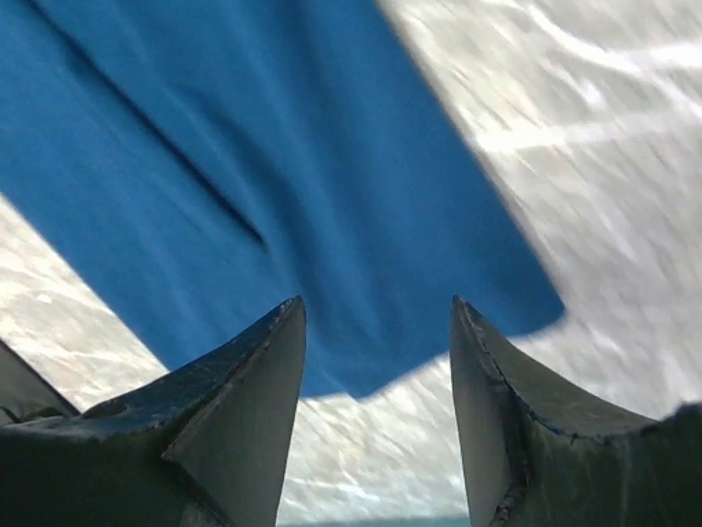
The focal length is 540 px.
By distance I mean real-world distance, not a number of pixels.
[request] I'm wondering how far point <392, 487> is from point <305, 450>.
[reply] The vector from point <305, 450> to point <392, 487> has a length of 0.058 m.
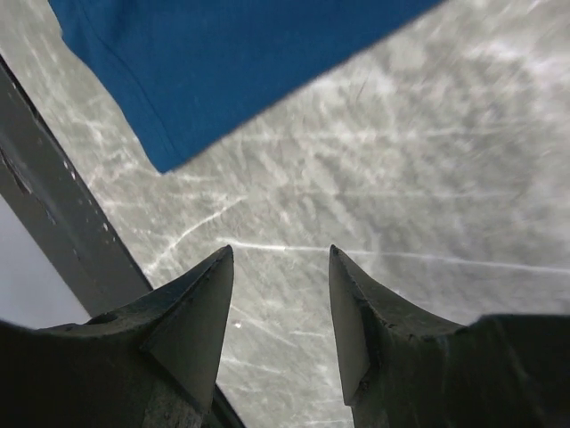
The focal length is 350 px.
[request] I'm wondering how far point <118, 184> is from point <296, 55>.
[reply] The vector from point <296, 55> to point <118, 184> has a length of 0.188 m.
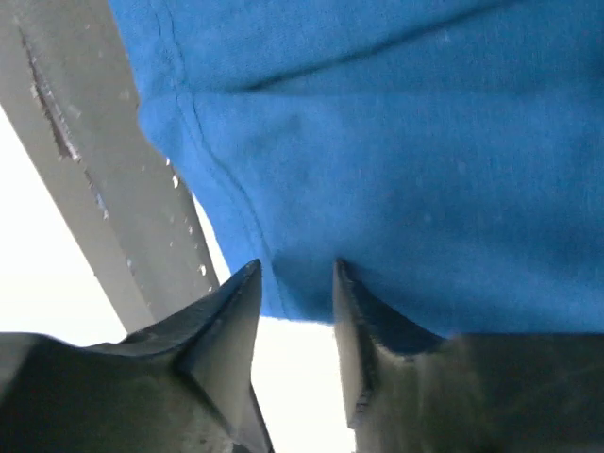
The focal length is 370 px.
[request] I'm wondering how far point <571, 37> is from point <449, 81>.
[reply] The vector from point <449, 81> to point <571, 37> has a length of 0.025 m.
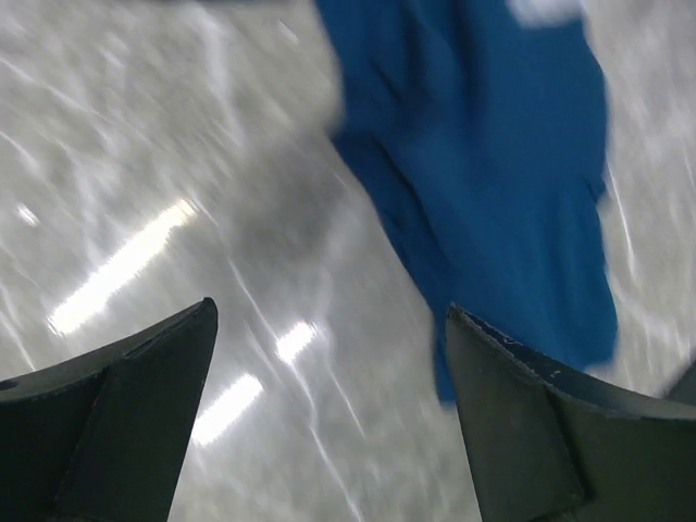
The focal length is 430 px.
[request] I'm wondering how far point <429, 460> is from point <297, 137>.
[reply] The vector from point <297, 137> to point <429, 460> has a length of 0.246 m.
